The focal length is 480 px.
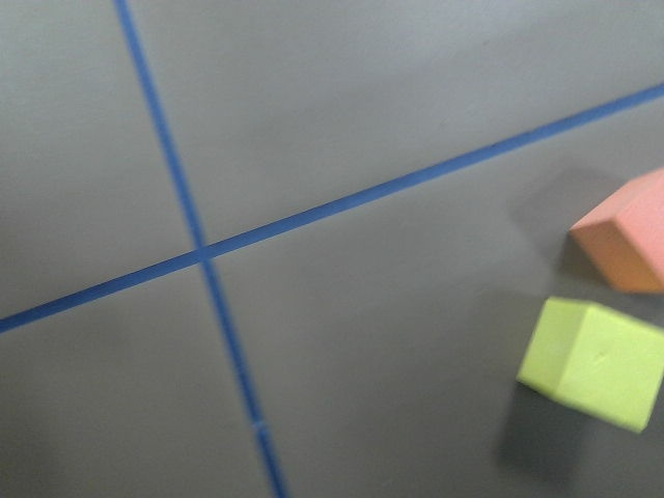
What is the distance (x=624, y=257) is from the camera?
0.330 metres

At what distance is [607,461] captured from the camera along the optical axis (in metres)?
0.356

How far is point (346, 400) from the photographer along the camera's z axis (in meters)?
0.358

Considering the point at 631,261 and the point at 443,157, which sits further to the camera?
the point at 443,157

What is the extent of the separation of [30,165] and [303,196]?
209 mm

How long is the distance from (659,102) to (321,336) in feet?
1.047

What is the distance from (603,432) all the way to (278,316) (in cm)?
25.6

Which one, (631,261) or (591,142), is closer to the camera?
(631,261)

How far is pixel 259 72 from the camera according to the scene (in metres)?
0.372

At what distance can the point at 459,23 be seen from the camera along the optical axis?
1.233 feet

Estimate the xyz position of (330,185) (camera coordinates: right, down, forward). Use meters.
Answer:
(-0.002, -0.051, 0.367)

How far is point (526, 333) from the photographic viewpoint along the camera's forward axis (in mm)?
362

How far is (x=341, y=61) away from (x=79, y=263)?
252 mm

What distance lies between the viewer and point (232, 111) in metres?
0.370

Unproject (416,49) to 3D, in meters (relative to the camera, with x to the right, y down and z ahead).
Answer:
(0.065, -0.157, 0.374)

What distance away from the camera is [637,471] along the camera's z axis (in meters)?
0.356

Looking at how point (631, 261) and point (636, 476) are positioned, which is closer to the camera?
point (631, 261)

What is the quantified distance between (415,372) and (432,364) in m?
0.014

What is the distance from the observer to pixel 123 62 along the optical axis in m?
0.372

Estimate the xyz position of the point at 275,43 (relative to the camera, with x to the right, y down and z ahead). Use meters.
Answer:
(-0.044, -0.162, 0.374)

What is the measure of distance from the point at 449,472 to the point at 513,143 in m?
0.252
